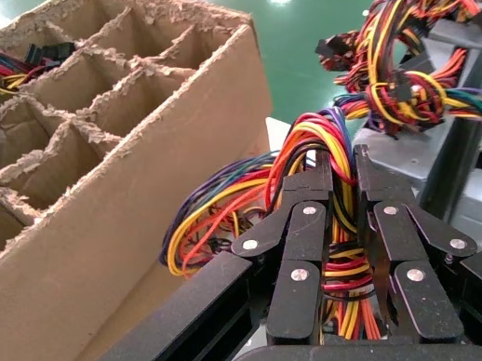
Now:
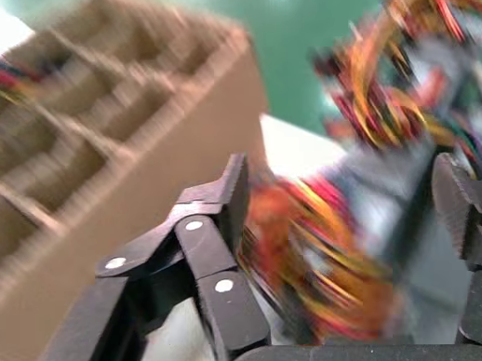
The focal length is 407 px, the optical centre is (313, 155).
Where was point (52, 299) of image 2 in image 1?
[32, 299]
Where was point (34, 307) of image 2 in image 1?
[11, 308]
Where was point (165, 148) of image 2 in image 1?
[161, 135]
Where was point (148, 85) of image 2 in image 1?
[144, 74]
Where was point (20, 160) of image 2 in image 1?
[4, 151]
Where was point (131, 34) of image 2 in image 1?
[126, 21]
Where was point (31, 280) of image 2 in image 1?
[7, 277]
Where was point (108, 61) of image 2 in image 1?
[101, 49]
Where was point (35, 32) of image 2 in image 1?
[24, 16]
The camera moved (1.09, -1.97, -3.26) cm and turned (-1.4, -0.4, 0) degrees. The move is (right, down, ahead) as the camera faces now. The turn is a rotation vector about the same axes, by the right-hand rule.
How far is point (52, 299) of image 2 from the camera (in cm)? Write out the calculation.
In image 1: (32, 299)
Lens distortion: small
With the camera's turn undone = (32, 299) rotated by (1.4, 0.4, 0) degrees = (38, 287)
Disparity in x = 38 − 52 = -14 px
Pixels from centre = 38 − 313 = -275 px
Depth = (focal length × move right − pixels from centre × move ahead) / disparity = (407 × 1.09 − (-275) × (-3.26)) / (-14) = (443.63 − 896.5) / (-14) = -452.87 / (-14) = 32.3 cm
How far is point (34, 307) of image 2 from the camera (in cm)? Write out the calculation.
In image 1: (11, 308)
Lens distortion: small
With the camera's turn undone = (11, 308) rotated by (1.4, 0.4, 0) degrees = (18, 296)
Disparity in x = 18 − 34 = -16 px
Pixels from centre = 18 − 313 = -295 px
Depth = (focal length × move right − pixels from centre × move ahead) / disparity = (407 × 1.09 − (-295) × (-3.26)) / (-16) = (443.63 − 961.7) / (-16) = -518.07 / (-16) = 32.4 cm
